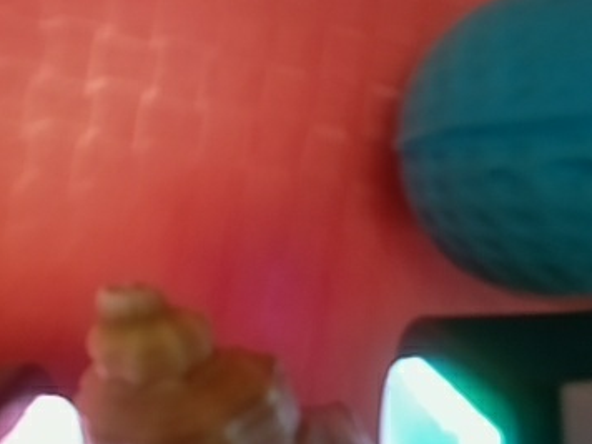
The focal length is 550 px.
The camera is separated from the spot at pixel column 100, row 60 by 107 millimeters.
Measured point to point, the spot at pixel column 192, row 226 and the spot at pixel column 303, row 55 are 43 millimeters apart.
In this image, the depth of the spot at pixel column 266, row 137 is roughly 115 millimeters.
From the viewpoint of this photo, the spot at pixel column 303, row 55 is 116 millimeters away.
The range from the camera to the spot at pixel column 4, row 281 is 103 millimeters.
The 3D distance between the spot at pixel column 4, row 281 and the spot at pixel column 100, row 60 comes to 49 millimeters.
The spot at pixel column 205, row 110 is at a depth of 112 millimeters.
